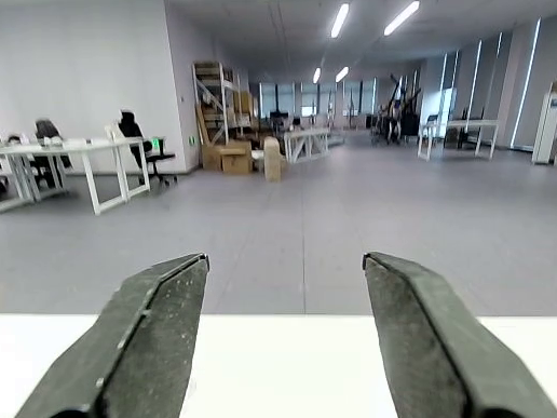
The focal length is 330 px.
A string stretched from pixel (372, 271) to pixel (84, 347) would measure 2.8 inches.
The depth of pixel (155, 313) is 2.6 inches.
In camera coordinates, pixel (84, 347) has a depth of 2.3 inches.
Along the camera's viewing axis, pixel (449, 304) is 2.5 inches out.
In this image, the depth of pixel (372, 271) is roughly 3.6 inches.
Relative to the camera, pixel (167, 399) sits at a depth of 2.8 inches.
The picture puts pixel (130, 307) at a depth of 2.5 inches.
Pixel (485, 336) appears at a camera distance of 2.2 inches.
